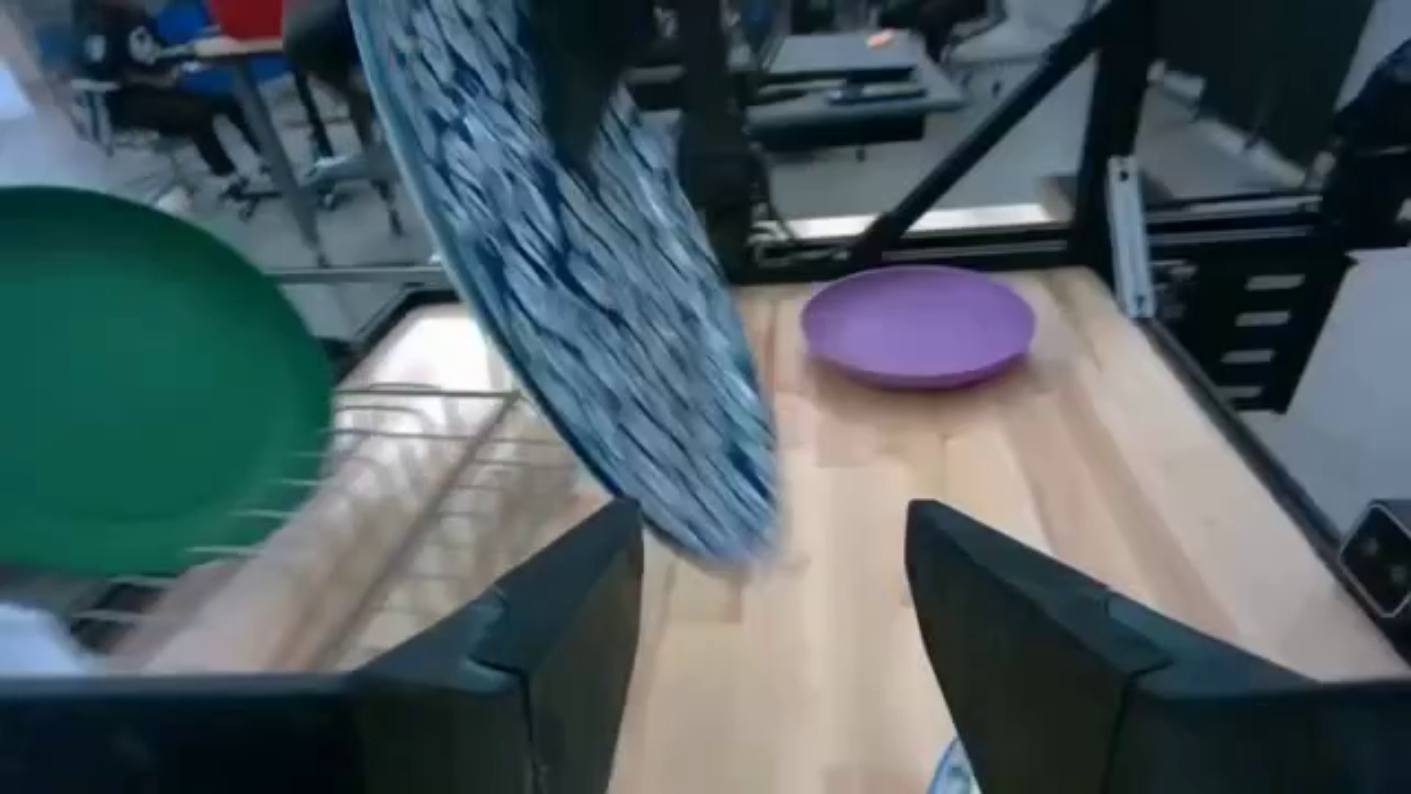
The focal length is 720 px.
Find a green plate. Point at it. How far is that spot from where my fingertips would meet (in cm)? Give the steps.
Where the fingertips would meet: pixel (777, 529), depth ≈ 11.0 cm
Green plate: pixel (164, 376), depth ≈ 46.9 cm
Ahead = object depth − fingertip depth = 46.9 − 11.0 = 35.9 cm
Right of the fingertips ≈ -37.3 cm
Down from the fingertips ≈ -3.8 cm
Total distance = √(ahead² + right² + down²) = √(35.9² + (-37.3)² + (-3.8)²) = 51.9 cm
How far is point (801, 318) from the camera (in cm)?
62.2
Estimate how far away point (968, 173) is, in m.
0.721
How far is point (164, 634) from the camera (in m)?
0.433
